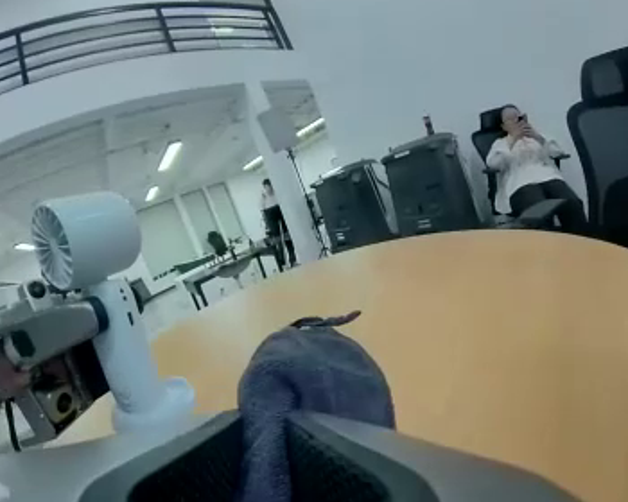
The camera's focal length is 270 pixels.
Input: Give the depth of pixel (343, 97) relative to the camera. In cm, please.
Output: That's 282.6 cm.
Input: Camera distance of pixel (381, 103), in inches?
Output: Estimated at 100.5 in.
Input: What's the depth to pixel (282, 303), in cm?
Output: Roughly 58.4 cm from the viewpoint.
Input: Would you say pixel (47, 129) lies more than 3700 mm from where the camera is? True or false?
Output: false
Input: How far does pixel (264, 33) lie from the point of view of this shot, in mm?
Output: Estimated at 2947 mm.
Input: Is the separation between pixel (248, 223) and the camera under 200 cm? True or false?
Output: false
